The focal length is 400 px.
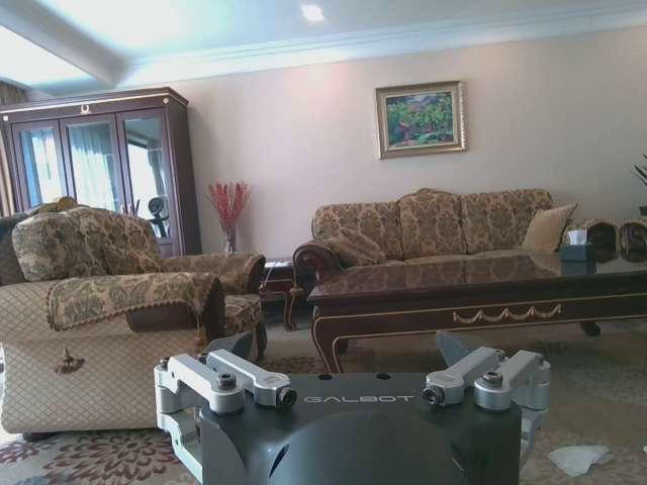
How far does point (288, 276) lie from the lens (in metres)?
2.934

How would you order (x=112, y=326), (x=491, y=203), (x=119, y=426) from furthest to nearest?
(x=491, y=203)
(x=119, y=426)
(x=112, y=326)

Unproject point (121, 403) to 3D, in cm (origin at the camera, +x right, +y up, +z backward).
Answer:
(-79.8, -60.6, -154.6)

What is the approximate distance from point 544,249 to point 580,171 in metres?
1.130

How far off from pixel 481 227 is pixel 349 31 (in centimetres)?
207.8

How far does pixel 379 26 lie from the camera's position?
348.8 cm

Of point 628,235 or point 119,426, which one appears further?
point 628,235

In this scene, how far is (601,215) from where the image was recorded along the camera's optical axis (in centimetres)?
351.9

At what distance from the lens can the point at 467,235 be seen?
3319 millimetres

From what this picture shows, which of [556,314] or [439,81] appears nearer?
[556,314]

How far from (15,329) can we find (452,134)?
3392mm

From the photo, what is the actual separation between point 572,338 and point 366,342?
3.982 ft

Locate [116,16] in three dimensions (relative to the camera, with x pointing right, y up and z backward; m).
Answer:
(-1.568, 1.746, -2.954)

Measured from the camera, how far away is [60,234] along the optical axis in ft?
5.262

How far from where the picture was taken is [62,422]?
1567mm

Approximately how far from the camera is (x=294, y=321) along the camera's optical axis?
3.062 meters

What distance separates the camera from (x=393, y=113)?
359.8 centimetres

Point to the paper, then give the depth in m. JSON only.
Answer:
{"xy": [578, 459], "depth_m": 1.206}
